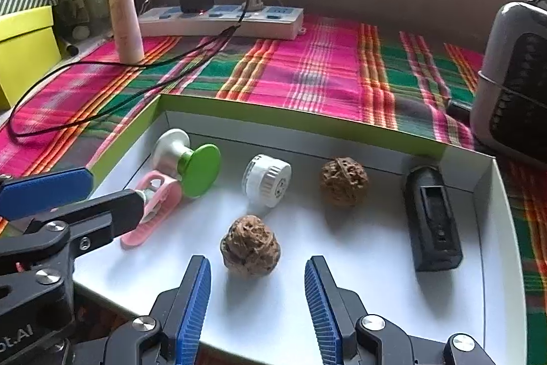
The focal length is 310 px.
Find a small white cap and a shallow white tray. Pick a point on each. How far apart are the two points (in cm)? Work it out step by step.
Small white cap: pixel (266, 179), depth ≈ 16.6 cm
Shallow white tray: pixel (504, 252), depth ≈ 12.5 cm
Difference across the image ≈ 13.5 cm
Depth difference = 16.6 - 12.5 = 4.1 cm
Distance = √(difference across the image² + depth difference²) = √(13.5² + 4.1²) = 14.1 cm
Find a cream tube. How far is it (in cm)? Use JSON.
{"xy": [124, 5], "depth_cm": 28.8}
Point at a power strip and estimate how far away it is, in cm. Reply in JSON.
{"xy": [222, 20], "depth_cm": 36.6}
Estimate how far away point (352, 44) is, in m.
0.358
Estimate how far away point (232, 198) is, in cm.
19.0
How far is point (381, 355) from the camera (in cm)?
6.4
